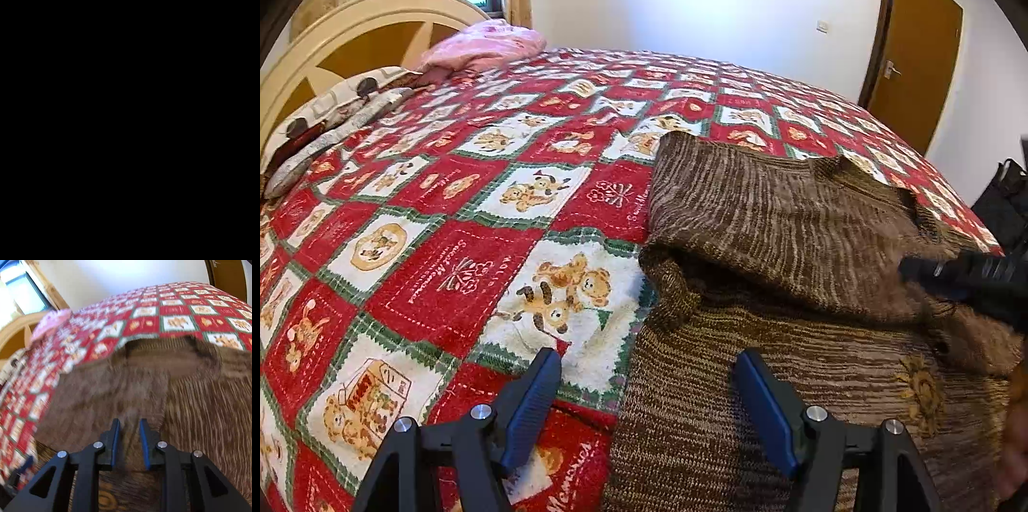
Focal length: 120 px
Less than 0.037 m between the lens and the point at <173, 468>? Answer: No.
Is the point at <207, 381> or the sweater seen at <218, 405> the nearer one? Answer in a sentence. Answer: Of the sweater seen at <218, 405> and the point at <207, 381>, the one nearer the lens is the sweater seen at <218, 405>.
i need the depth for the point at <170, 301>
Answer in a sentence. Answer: Relative to the camera, the point at <170, 301> sits at a depth of 0.317 m.
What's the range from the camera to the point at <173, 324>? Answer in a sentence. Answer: The camera depth at the point at <173, 324> is 0.220 m.
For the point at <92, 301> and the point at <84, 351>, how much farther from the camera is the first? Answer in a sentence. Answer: The depth of the point at <92, 301> exceeds that of the point at <84, 351> by 1.404 m.
